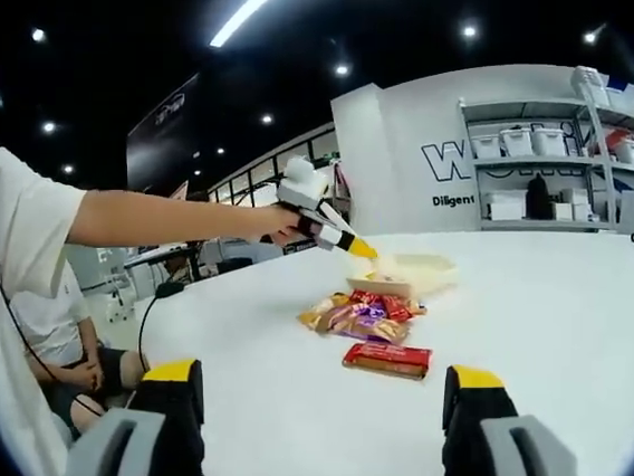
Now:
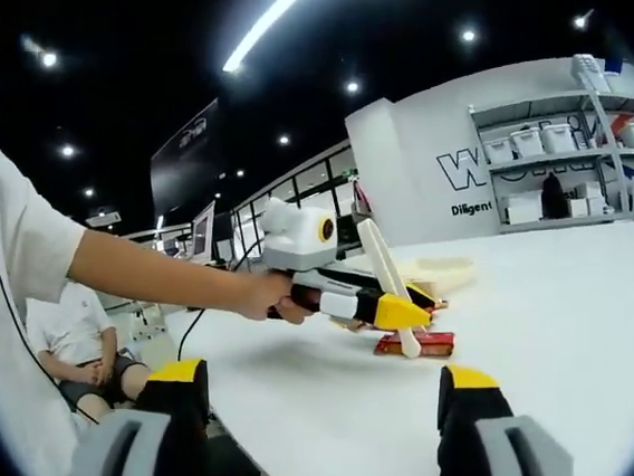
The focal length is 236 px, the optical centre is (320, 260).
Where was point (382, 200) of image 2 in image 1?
[362, 185]
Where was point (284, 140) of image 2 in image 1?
[266, 119]
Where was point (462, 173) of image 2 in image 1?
[446, 165]
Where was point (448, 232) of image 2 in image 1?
[427, 223]
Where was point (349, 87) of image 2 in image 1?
[338, 70]
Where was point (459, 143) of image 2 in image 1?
[446, 135]
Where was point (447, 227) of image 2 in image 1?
[426, 217]
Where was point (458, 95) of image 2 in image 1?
[449, 88]
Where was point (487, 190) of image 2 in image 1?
[470, 184]
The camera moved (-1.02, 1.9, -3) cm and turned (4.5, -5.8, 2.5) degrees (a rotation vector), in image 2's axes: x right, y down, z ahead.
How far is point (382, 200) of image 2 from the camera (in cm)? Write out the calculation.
Same point in image 1: (362, 185)
Lens distortion: small
With the camera's turn undone = (362, 185) rotated by (-4.5, 5.8, -2.5) degrees = (383, 201)
Shift in x = 383 - 382 = 1 px, too small to triangulate
Estimated depth ≈ 272.2 cm
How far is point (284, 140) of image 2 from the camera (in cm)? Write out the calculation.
Same point in image 1: (266, 119)
Lens distortion: too large to triangulate
Estimated depth ≈ 351.9 cm
